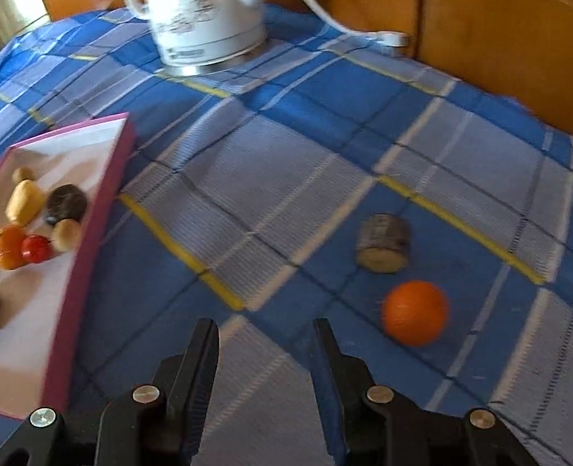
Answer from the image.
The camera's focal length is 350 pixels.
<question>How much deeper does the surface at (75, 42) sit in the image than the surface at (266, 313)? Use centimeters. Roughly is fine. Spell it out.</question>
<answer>Thirty-eight centimetres.</answer>
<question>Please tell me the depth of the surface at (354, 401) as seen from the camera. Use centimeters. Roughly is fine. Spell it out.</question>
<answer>Eight centimetres.</answer>
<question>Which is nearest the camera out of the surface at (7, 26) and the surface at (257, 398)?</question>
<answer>The surface at (257, 398).</answer>
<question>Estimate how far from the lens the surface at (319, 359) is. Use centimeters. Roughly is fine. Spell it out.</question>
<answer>Ten centimetres.</answer>
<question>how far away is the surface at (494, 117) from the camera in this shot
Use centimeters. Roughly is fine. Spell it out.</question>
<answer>Thirty-two centimetres.</answer>
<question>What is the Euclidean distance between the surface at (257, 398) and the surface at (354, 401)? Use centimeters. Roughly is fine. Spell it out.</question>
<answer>Thirteen centimetres.</answer>
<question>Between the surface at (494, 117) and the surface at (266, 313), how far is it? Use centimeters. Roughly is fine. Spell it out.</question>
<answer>Thirty-two centimetres.</answer>
